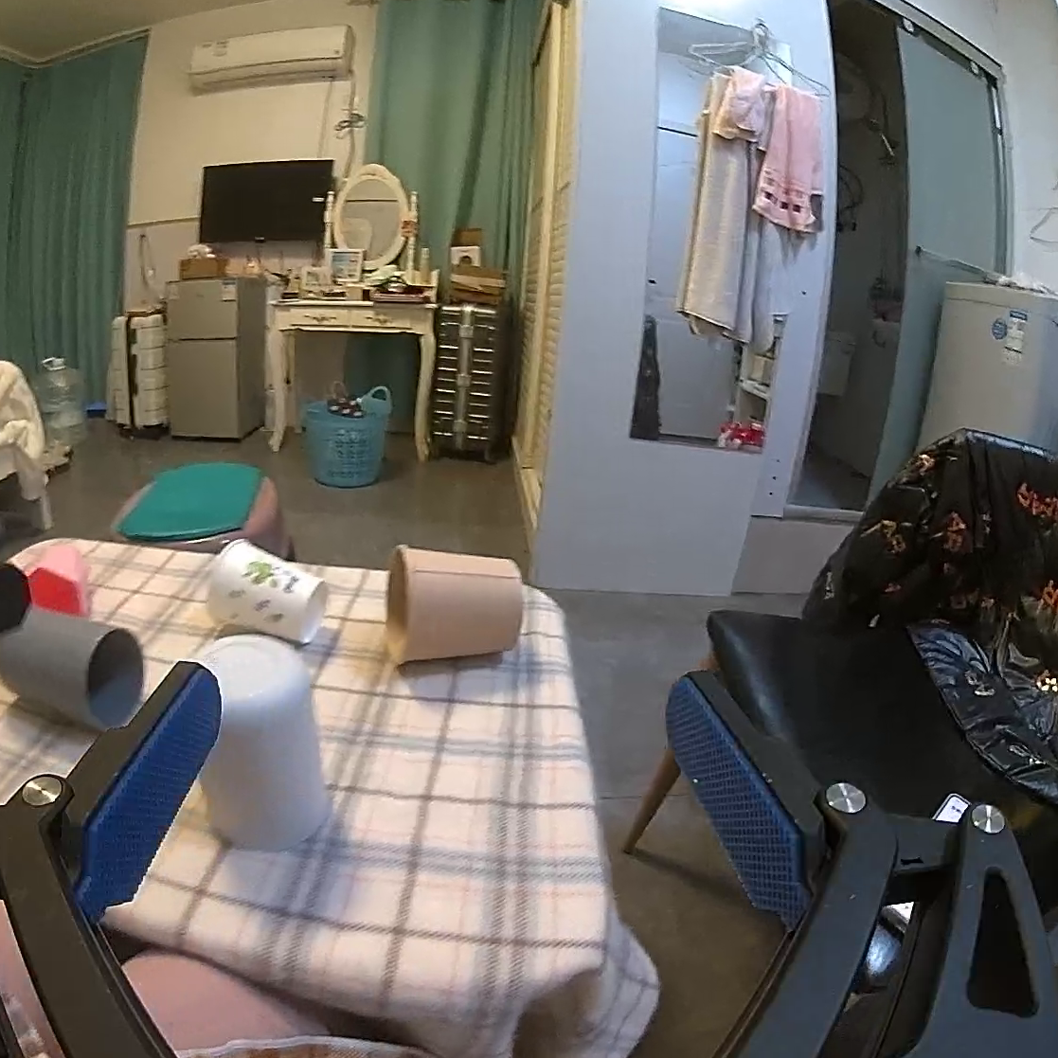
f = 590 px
> Does the width of the tan cup at column 448, row 603 exceed 5.5 cm?
yep
> the tan cup at column 448, row 603 vs the grey cup at column 69, row 667, which is further away
the tan cup
